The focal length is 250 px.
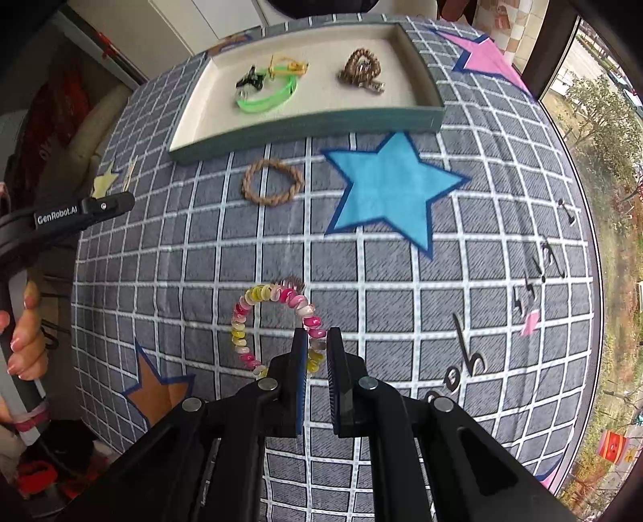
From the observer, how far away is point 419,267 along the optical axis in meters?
0.184

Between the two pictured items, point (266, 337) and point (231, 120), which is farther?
point (231, 120)

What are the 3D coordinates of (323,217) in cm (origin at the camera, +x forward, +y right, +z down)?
(20.7, 0.7, -4.8)

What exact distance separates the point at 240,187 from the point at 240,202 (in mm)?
18

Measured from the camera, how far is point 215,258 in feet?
0.735

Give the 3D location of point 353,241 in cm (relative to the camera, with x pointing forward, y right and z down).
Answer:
(19.9, 3.1, -2.6)

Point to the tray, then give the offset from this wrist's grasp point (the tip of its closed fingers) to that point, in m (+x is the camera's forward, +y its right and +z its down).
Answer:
(305, 124), offset (0.072, -0.010, -0.176)

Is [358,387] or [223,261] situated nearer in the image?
[358,387]

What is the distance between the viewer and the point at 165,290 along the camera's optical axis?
0.762 feet

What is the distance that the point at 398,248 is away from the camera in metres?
0.190

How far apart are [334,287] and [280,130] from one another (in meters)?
0.158

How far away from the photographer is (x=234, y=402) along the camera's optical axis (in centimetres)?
6.5

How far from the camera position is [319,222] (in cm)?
20.7

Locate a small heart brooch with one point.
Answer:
[293, 282]

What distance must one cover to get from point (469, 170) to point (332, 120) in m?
0.135

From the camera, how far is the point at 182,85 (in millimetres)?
302

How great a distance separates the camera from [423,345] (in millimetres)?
175

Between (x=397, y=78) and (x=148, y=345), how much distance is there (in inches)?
16.71

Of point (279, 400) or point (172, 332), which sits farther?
point (172, 332)
